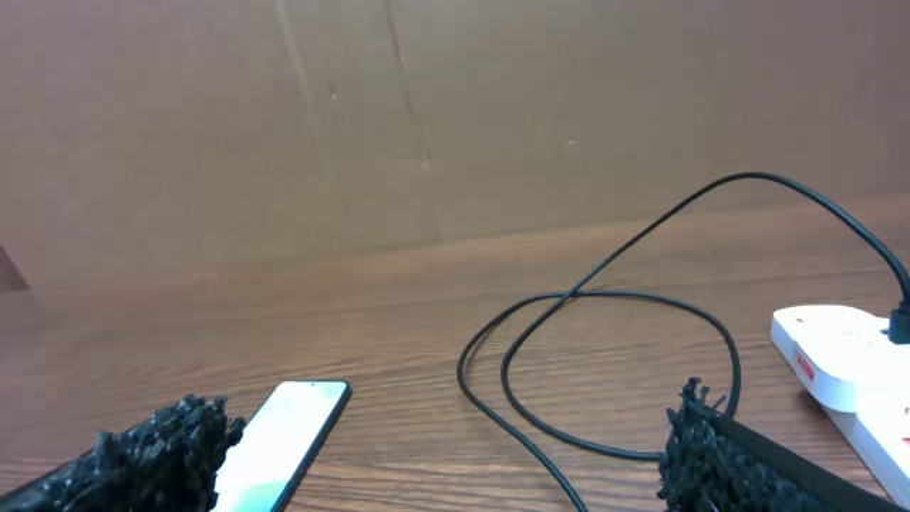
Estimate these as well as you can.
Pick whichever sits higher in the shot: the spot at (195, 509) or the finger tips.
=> In the shot, the finger tips appear higher than the spot at (195, 509).
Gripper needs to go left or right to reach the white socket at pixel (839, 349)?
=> From what I can see, right.
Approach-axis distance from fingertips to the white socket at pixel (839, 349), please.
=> Close to 15.0 centimeters.
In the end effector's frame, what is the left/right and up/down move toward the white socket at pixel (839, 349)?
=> You'd move 22.6 centimeters to the right and 9.0 centimeters down.
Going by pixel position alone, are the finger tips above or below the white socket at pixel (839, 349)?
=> In the image, the finger tips are below the white socket at pixel (839, 349).
